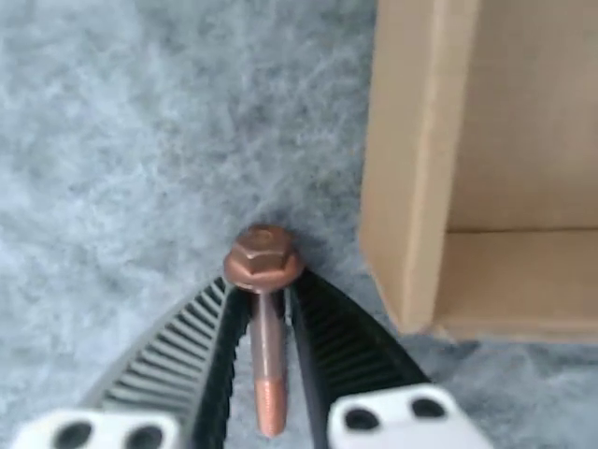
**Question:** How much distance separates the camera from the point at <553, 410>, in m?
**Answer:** 0.14

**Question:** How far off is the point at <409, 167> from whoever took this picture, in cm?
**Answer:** 6

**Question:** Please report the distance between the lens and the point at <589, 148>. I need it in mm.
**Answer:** 99

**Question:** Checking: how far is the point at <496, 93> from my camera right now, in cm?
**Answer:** 9

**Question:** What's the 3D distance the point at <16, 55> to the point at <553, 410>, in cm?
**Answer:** 18

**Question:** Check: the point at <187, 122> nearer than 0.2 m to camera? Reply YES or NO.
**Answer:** YES.

